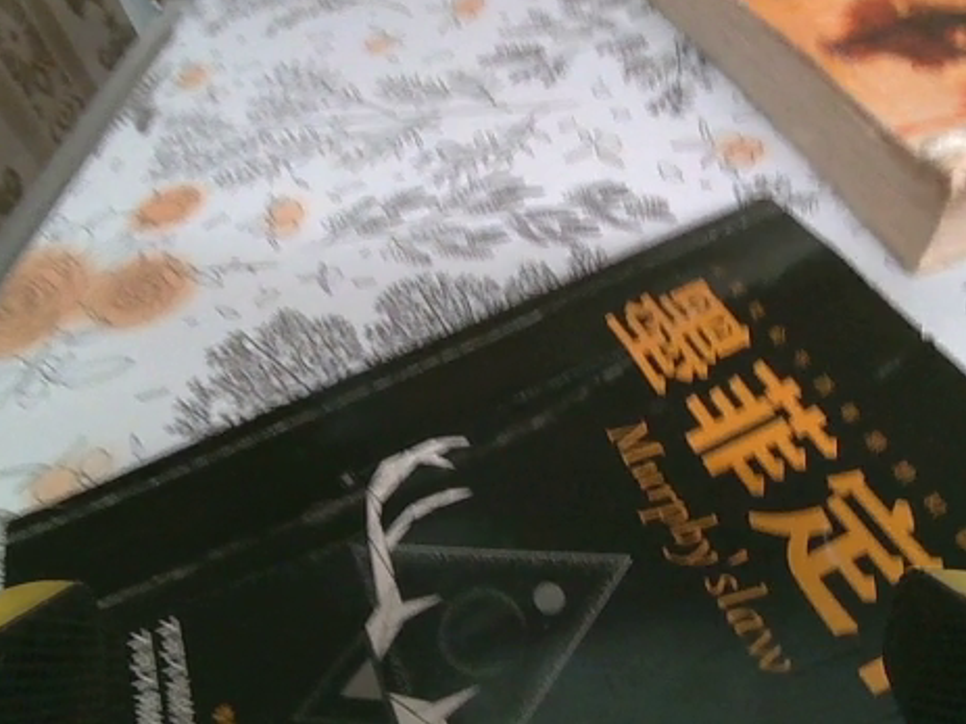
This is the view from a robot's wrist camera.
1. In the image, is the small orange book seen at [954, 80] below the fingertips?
Nope.
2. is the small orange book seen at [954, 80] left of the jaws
Nope.
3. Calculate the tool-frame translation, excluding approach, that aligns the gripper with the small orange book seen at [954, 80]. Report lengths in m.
Right: 0.126 metres / up: 0.034 metres.
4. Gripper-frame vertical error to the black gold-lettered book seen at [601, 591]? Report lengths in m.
Down: 0.044 metres.
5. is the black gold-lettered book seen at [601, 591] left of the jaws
Nope.
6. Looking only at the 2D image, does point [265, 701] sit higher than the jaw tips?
Nope.
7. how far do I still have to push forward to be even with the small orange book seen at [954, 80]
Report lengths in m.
0.156 metres.
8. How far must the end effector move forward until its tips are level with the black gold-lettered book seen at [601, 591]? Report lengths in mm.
48 millimetres.
